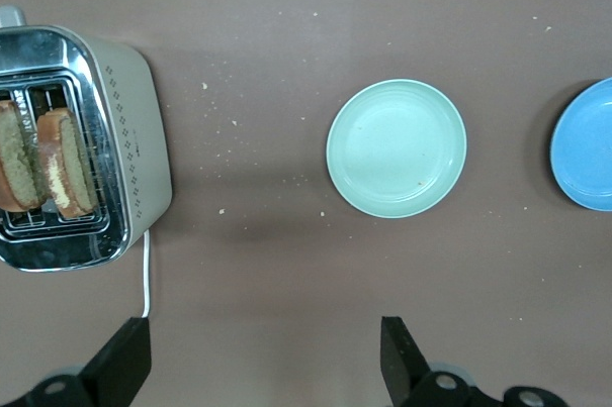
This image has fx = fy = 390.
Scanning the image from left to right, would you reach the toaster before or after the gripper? Before
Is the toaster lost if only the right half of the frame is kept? Yes
